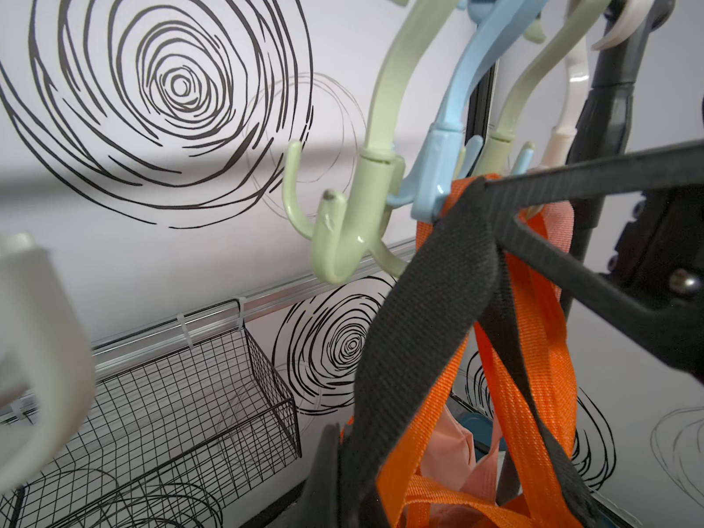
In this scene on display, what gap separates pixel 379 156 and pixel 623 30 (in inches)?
6.13

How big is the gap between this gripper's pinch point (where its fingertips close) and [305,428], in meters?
0.578

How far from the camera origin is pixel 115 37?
273 mm

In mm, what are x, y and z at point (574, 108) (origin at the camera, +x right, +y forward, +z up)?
(144, 198, 95)

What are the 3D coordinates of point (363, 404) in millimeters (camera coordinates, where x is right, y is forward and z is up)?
(3, 80, -36)

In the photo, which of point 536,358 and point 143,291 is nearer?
point 536,358

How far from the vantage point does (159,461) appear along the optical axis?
0.432 m

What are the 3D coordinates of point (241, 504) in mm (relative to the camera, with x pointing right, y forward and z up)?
(-210, 545, -428)

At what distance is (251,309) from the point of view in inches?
16.20

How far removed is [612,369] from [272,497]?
68.0 cm

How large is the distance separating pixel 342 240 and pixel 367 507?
8.9 cm

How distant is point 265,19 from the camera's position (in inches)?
13.58

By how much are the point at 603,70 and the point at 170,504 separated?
0.716 m

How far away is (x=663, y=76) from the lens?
41.6cm

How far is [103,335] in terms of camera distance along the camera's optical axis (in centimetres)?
33.9

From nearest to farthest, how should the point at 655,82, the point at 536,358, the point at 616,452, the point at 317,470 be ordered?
the point at 317,470
the point at 536,358
the point at 655,82
the point at 616,452

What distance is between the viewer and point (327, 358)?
0.584 meters

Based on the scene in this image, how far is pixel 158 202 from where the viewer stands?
334 millimetres

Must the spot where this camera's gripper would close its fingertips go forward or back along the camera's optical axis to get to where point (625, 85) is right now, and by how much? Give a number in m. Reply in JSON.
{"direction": "forward", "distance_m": 0.106}

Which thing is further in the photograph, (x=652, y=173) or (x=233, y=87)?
(x=233, y=87)

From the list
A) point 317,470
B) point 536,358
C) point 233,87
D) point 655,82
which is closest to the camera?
point 317,470

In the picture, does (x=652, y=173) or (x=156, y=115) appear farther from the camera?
(x=156, y=115)

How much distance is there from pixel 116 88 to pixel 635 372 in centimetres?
81.7

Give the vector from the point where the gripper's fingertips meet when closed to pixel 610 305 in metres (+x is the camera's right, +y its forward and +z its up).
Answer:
(0.088, 0.005, 0.039)

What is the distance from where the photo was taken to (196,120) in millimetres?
333

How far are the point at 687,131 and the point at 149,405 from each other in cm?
80.0

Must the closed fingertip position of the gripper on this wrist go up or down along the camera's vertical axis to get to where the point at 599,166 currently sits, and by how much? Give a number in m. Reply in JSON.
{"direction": "up", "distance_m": 0.080}
